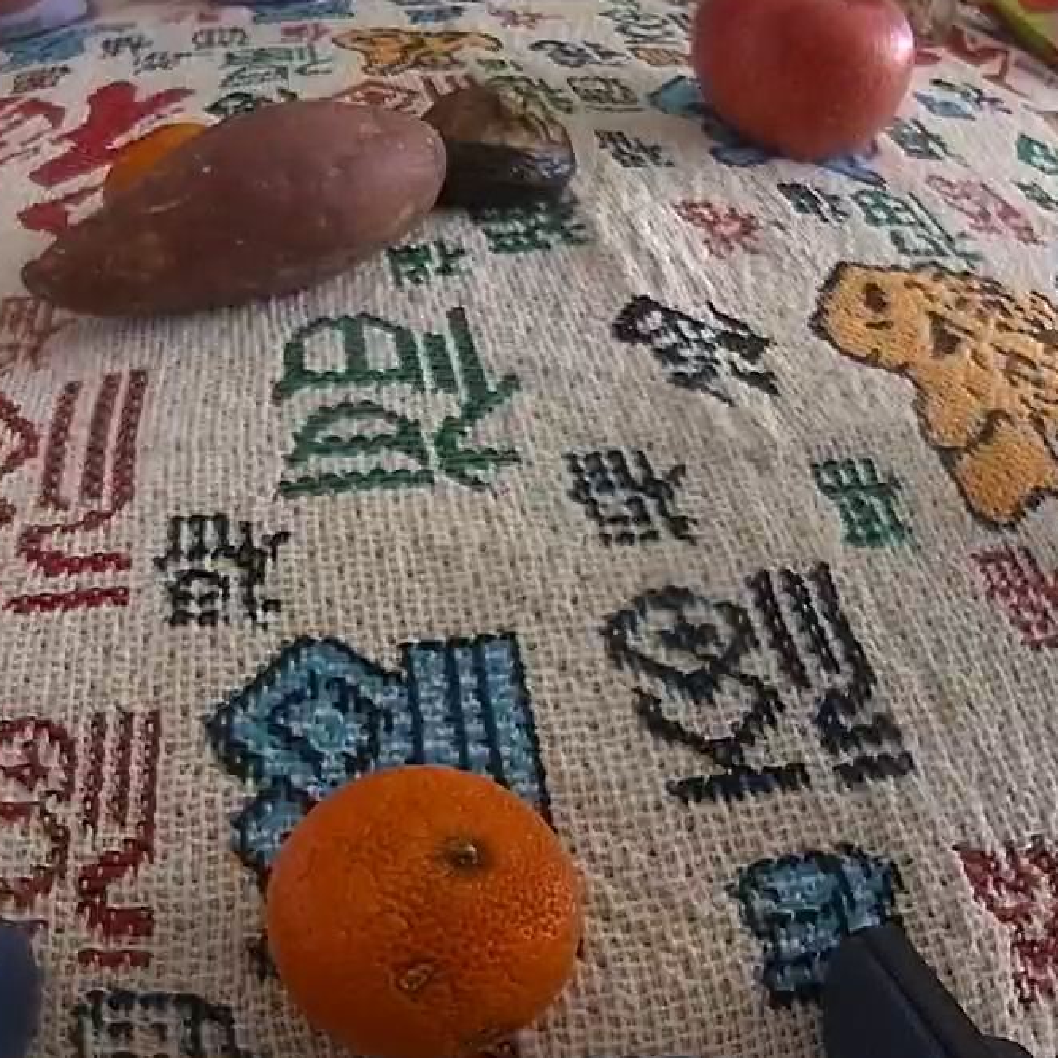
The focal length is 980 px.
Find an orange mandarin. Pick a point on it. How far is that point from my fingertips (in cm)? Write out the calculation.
Where the fingertips would meet: at (420, 913), depth ~ 13.1 cm
Orange mandarin: at (423, 914), depth ~ 9.3 cm
Ahead = object depth - fingertip depth = 9.3 - 13.1 = -3.8 cm
Right of the fingertips ~ 0.0 cm
Down from the fingertips ~ -1.0 cm
Straight-line distance = sqrt(ahead**2 + right**2 + down**2) = sqrt((-3.8)**2 + 0.0**2 + (-1.0)**2) = 3.9 cm
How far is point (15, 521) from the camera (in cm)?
15.7
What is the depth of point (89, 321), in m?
0.194
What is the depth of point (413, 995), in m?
0.091
